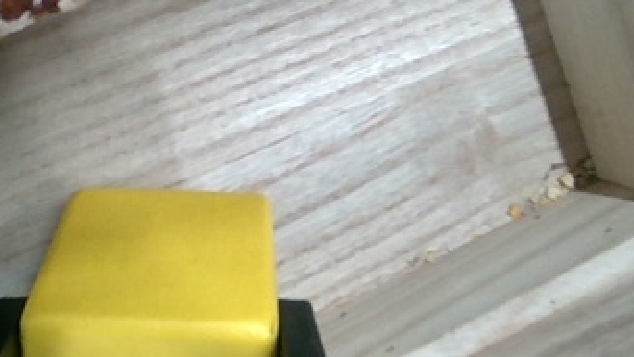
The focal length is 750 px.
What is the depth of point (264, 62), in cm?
22.0
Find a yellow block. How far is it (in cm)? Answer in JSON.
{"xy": [152, 308], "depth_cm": 14.4}
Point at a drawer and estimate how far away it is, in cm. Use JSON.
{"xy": [460, 68], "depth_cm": 23.2}
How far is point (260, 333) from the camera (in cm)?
14.1
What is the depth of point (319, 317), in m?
0.224
